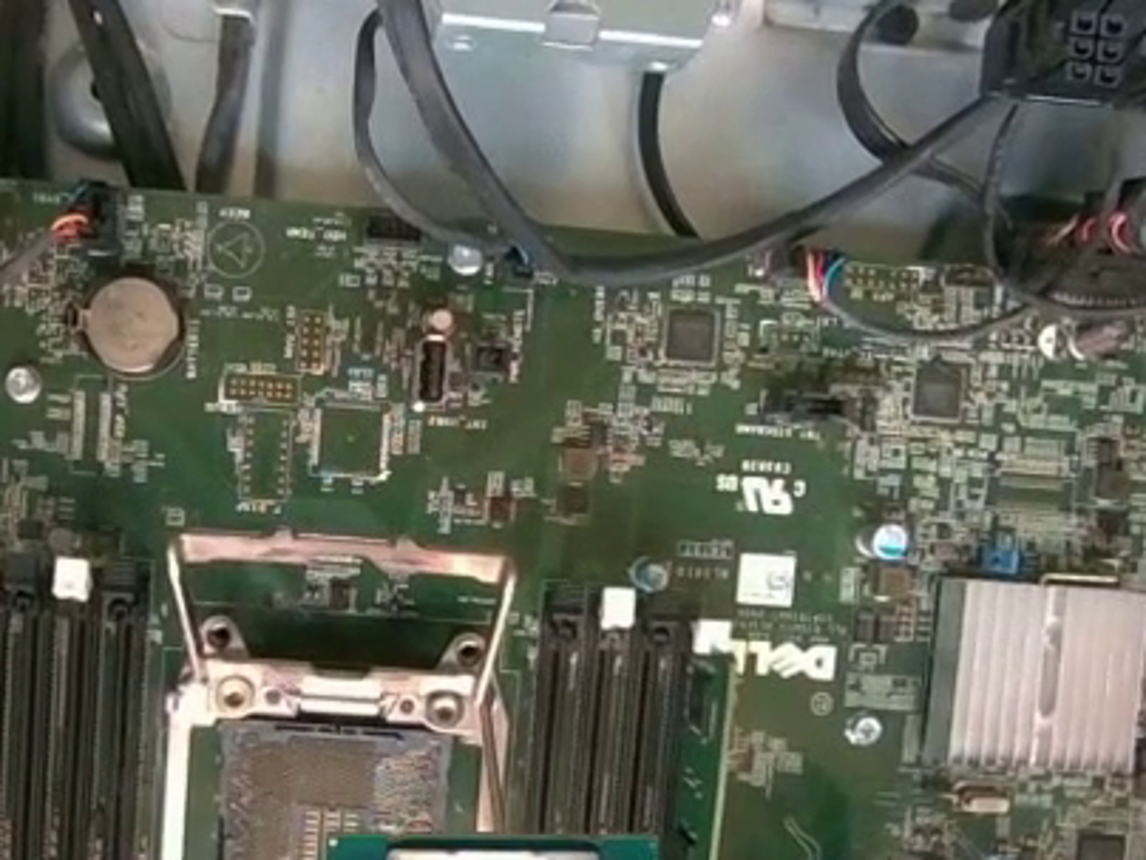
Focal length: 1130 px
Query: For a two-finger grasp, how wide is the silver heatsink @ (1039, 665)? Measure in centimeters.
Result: Something like 4.8 cm.
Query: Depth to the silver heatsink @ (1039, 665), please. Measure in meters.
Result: Estimated at 0.252 m.
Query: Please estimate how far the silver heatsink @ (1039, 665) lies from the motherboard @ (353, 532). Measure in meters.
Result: It's about 0.158 m.
